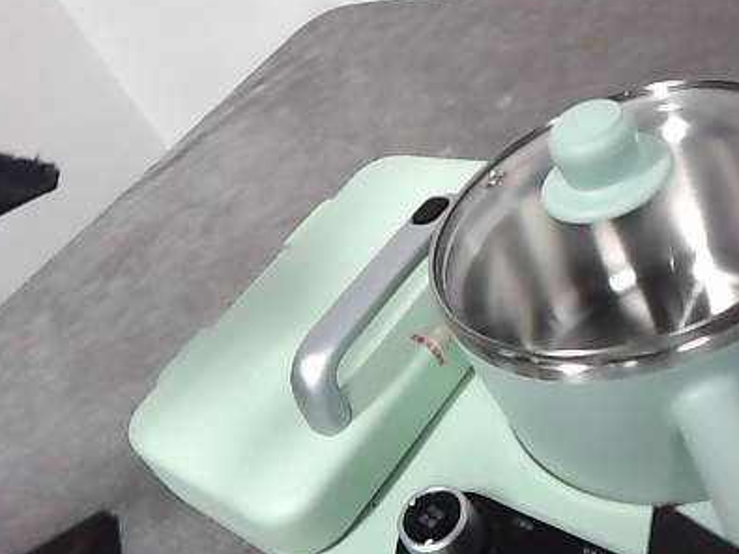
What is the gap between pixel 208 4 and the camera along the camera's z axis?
1228 millimetres

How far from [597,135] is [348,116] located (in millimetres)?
558

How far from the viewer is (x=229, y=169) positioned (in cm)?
88.0

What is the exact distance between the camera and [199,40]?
4.277 ft

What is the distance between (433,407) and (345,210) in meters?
0.172

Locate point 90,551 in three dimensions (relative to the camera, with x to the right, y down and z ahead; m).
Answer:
(-0.037, 0.036, 0.110)

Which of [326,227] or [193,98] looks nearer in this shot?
[326,227]

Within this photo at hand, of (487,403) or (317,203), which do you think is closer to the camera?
(487,403)

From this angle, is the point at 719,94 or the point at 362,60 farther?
the point at 362,60

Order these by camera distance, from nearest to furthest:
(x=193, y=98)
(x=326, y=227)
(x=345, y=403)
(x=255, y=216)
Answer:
(x=345, y=403)
(x=326, y=227)
(x=255, y=216)
(x=193, y=98)

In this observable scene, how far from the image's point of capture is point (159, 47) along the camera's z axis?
4.533ft

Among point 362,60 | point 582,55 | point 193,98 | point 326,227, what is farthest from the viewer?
point 193,98

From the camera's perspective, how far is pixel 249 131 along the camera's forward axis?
927 mm

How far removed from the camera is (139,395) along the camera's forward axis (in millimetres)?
650

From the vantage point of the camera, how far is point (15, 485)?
0.636 meters

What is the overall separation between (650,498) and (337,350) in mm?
147

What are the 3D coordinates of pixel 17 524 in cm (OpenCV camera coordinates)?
(-25.1, 17.7, 59.9)

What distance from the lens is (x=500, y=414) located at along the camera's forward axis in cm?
40.0

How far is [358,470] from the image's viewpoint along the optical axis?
385 mm

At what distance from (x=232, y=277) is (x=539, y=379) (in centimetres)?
45.7

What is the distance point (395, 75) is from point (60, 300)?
399mm

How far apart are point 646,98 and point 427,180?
0.184 meters

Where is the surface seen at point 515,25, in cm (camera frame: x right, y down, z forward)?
(13.9, -23.9, 82.2)
